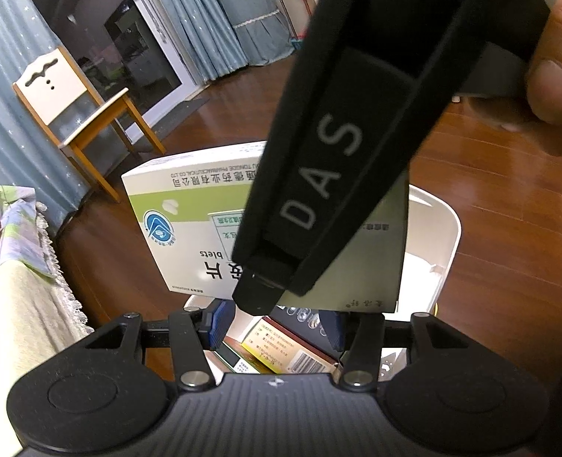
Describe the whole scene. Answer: A black gripper holds a white and green box above a white container with other small boxes inside. The container sits over a brown wooden floor, with a pale covered surface at the left. In the background there are a wooden chair, bluish-grey curtains and a doorway.
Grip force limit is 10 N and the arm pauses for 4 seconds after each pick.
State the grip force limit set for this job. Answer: 10 N
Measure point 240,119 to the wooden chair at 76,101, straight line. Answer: 1022 mm
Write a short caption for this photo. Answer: Gripper holding a box above a white bin
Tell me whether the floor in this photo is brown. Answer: Yes, it is brown.
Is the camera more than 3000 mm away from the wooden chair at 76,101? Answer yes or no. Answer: No
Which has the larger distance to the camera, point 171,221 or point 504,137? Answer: Point 504,137
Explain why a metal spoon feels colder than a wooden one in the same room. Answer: Metal conducts heat away from your hand faster than wood does.
